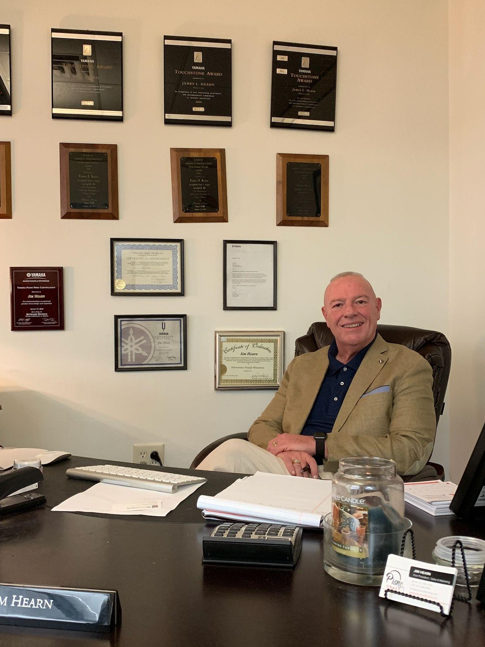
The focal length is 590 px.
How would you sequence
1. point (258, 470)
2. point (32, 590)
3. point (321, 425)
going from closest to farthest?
point (32, 590), point (258, 470), point (321, 425)

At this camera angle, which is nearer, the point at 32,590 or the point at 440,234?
the point at 32,590

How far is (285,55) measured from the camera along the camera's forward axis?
298 centimetres

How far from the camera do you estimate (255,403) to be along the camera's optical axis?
302 cm

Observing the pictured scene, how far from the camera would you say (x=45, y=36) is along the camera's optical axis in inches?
111

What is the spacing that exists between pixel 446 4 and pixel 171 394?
250 centimetres

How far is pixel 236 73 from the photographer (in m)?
2.97

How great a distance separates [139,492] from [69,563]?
400 millimetres

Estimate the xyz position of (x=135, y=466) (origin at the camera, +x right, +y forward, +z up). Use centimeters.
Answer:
(-29, 159, -39)

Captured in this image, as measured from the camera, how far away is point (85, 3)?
9.33 feet

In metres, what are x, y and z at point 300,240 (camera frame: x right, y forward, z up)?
(0.30, 3.03, 0.43)

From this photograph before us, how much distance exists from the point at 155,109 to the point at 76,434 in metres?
1.64

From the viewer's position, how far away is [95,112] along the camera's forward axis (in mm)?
2853

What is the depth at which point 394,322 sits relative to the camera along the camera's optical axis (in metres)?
3.12

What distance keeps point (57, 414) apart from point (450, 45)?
9.08 feet

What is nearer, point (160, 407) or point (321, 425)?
point (321, 425)

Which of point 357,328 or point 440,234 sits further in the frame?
point 440,234

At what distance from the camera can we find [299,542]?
1027 millimetres

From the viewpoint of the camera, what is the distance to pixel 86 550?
1.02 meters

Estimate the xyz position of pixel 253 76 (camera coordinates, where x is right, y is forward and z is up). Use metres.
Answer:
(0.05, 2.99, 1.25)

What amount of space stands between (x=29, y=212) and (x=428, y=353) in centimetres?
194

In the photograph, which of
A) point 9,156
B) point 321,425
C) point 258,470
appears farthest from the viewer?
point 9,156

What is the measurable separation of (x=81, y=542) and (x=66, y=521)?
0.44 feet
